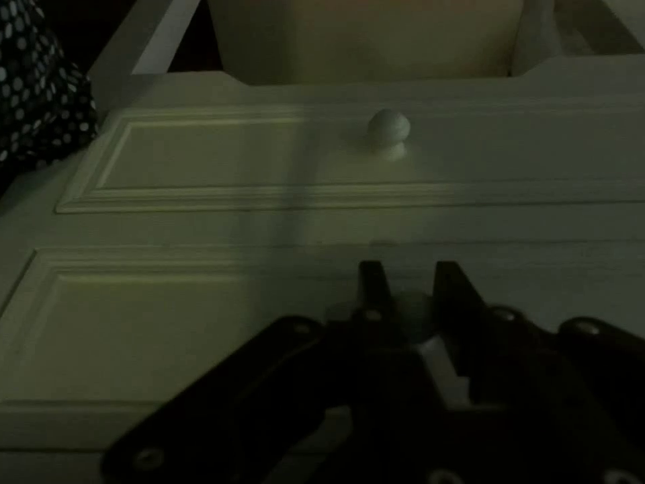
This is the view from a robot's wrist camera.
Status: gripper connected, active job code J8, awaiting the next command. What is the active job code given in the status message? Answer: The active job code is J8.
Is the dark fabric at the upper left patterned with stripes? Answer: No, the fabric is patterned with light dots rather than stripes.
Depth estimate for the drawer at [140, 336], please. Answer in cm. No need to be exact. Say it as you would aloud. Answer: Seventeen centimetres
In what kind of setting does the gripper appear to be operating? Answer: It is operating in a dim space in front of a pale, panelled piece of furniture.
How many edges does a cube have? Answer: Twelve edges
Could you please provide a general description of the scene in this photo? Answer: The photo shows a dimly lit, pale piece of furniture with framed panels and a rounded knob. A dark gripper reaches in from the bottom of the view, and dark fabric with light dots is visible at the upper left.
